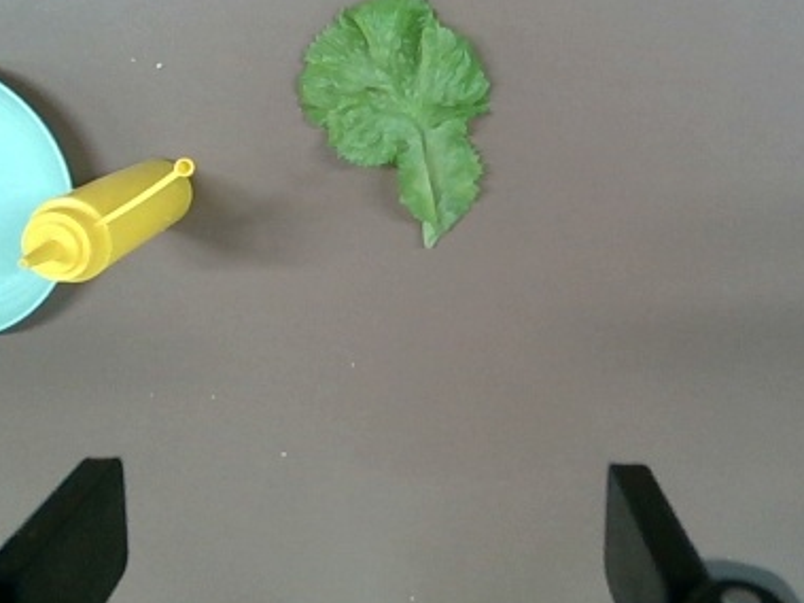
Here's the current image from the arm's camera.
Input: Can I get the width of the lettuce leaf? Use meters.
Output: 0.141 m or so.
